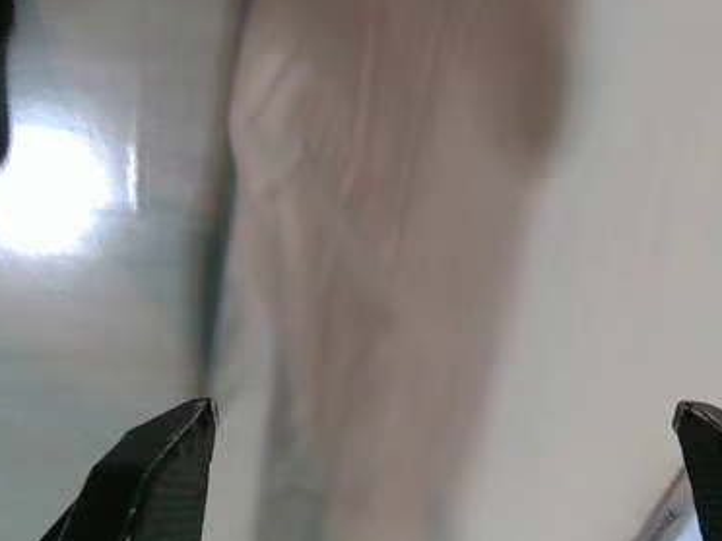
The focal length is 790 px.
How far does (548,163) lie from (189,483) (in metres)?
0.104

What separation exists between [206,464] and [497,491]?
106 millimetres

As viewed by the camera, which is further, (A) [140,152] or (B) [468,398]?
(A) [140,152]

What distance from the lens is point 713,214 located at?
166 millimetres

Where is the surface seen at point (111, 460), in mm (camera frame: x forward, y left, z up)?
(87, 28, -21)

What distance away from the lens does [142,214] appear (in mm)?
613

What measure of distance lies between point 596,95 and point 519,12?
24mm

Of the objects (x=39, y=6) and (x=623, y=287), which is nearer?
(x=623, y=287)

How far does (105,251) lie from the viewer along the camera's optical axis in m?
0.616

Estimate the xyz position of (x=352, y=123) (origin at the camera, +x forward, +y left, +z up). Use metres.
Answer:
(0.219, 0.002, 0.040)

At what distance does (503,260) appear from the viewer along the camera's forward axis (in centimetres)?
17.5

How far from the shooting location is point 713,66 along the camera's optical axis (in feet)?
0.506

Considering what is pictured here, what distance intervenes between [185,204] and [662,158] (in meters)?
0.498

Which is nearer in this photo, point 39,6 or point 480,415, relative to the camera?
point 480,415

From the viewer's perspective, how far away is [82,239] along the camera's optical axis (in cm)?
60.6

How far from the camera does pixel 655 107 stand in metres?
0.157

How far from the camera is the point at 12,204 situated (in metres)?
0.586

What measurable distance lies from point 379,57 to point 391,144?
0.076ft

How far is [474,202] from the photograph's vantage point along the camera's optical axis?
17.7cm

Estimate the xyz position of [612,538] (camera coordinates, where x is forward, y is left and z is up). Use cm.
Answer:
(19.6, -6.5, -6.9)

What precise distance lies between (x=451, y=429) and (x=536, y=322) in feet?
0.121
